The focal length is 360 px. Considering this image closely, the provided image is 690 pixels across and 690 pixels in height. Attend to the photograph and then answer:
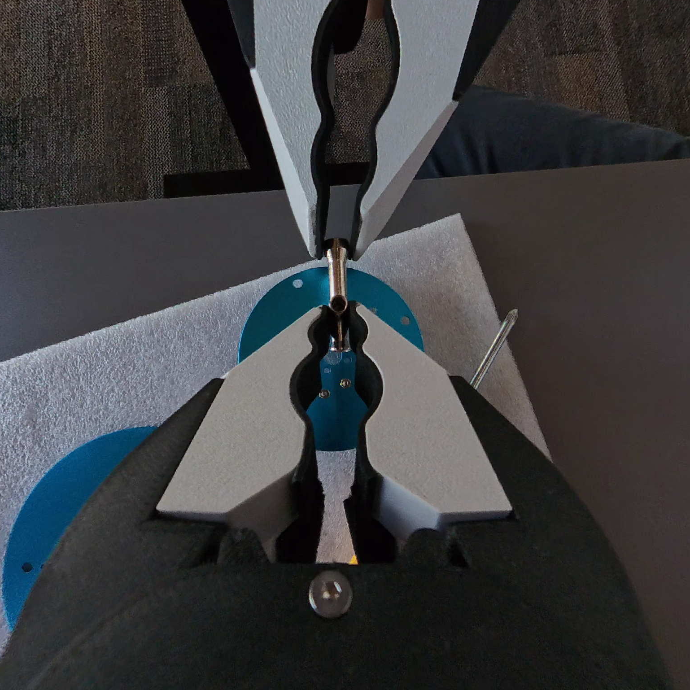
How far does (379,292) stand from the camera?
6.29 inches

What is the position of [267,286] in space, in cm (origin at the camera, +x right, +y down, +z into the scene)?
(-3.8, -2.9, 17.4)

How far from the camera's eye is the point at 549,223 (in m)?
0.181

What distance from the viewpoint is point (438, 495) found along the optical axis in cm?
6.7

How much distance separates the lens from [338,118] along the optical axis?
3.077 feet

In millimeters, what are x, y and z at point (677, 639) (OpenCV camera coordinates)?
(146, 130, 162)

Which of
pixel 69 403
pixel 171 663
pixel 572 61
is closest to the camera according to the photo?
pixel 171 663

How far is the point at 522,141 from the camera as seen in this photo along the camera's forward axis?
0.346 m

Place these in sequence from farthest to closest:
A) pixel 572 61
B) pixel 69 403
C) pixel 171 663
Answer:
pixel 572 61 > pixel 69 403 > pixel 171 663

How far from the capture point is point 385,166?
122 mm

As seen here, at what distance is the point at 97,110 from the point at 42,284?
3.524 feet

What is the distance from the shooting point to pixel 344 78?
949mm

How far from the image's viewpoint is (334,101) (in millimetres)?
942

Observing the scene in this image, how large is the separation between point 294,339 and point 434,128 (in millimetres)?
82

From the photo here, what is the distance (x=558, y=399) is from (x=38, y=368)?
0.246m

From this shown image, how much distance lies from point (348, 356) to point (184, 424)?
82mm

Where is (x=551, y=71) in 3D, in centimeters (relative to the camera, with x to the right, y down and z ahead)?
(54.7, -72.7, 95.8)

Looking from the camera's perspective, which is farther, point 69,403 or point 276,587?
point 69,403

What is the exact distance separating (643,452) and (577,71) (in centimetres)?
120.6

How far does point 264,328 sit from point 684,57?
145.2cm

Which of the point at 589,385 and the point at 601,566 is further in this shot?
the point at 589,385

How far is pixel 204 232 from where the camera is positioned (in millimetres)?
179

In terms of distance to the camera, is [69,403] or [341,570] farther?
[69,403]
